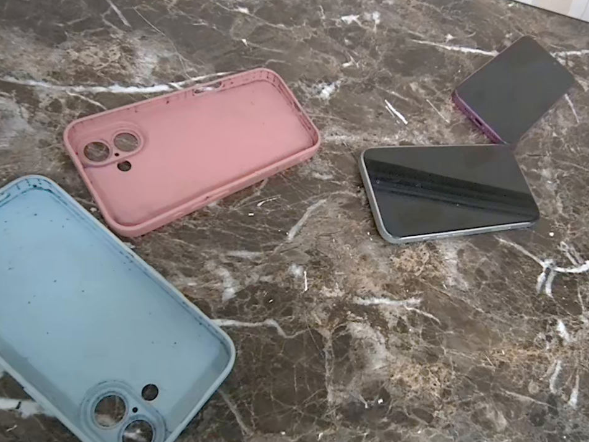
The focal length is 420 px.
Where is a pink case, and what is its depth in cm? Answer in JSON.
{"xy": [221, 134], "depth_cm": 27.9}
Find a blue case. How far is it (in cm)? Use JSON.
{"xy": [27, 273], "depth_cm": 21.3}
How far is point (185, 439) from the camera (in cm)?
20.6
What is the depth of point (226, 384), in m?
0.222
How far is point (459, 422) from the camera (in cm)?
25.0
